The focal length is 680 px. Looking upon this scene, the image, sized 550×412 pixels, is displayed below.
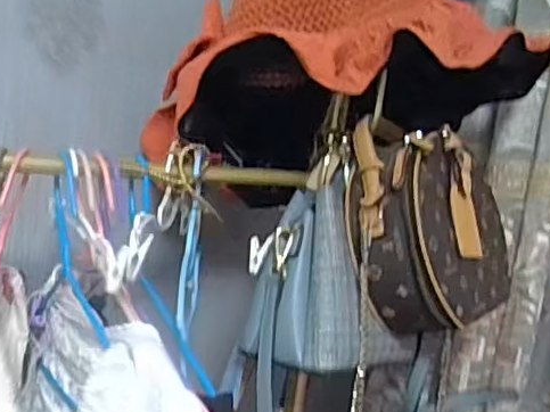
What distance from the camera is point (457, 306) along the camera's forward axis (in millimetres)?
568

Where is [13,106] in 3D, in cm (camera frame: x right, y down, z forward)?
(-28.3, -10.8, 71.4)

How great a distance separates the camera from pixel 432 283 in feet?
1.818

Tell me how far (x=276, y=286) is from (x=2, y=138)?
354 millimetres

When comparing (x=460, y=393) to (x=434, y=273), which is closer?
(x=434, y=273)

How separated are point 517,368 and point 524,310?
6.4 cm

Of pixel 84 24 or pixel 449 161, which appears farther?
pixel 84 24

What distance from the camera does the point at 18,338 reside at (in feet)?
2.010

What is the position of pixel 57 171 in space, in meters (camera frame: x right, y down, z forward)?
(-0.174, -0.028, 0.530)

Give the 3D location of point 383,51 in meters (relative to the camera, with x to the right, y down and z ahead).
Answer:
(0.089, -0.127, 0.567)

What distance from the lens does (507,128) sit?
0.781 m

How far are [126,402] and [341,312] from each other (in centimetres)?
20.6

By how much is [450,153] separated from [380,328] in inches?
6.53

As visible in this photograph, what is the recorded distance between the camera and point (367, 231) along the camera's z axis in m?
0.572

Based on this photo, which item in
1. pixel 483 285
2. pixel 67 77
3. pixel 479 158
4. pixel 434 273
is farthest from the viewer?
pixel 479 158

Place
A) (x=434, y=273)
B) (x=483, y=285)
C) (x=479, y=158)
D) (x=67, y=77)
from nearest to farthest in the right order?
(x=434, y=273)
(x=483, y=285)
(x=67, y=77)
(x=479, y=158)

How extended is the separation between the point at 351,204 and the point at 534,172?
0.287m

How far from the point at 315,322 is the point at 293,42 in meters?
0.227

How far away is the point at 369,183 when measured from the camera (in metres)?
0.582

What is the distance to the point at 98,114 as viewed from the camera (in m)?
0.777

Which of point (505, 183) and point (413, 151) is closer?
point (413, 151)

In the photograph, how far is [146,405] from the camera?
1.379 ft

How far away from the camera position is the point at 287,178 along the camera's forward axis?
2.213 feet
